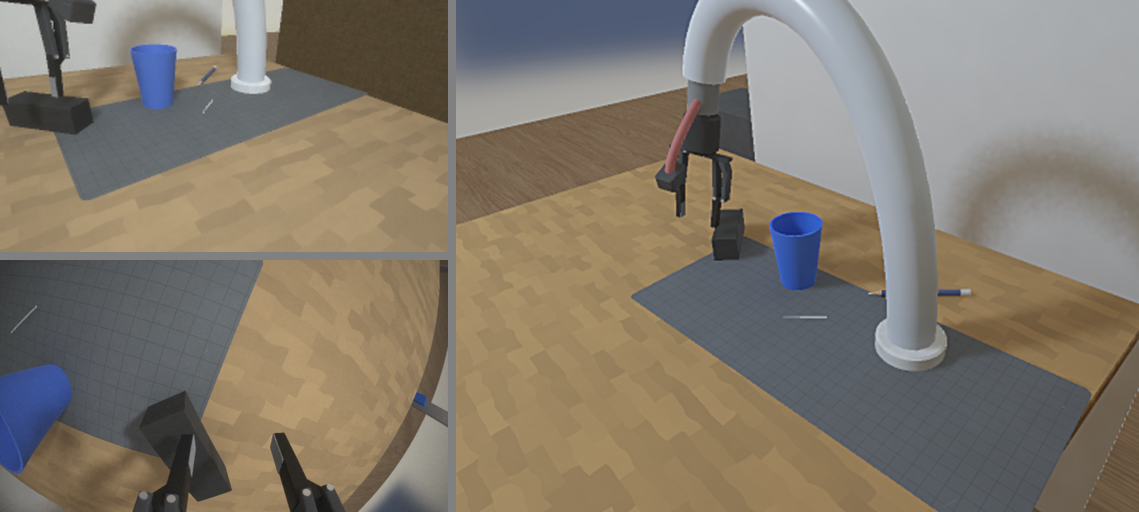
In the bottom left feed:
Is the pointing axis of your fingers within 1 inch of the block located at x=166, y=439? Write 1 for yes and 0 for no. 0
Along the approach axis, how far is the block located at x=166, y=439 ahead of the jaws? Something like 1.1 centimetres.
